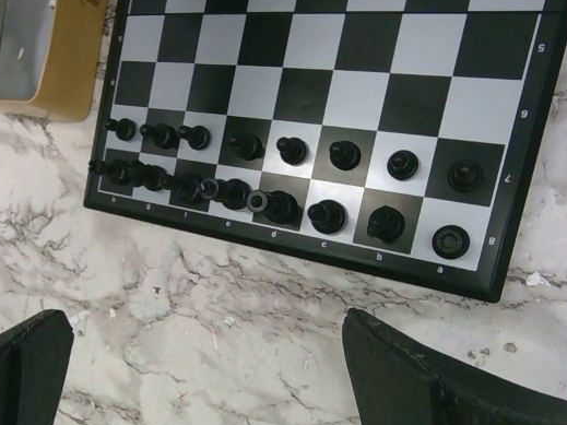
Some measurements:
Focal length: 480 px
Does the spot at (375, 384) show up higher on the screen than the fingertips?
no
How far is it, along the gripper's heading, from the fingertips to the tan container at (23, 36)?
32.9 cm
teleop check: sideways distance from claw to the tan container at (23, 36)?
16.6 cm left
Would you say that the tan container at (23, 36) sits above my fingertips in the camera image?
yes
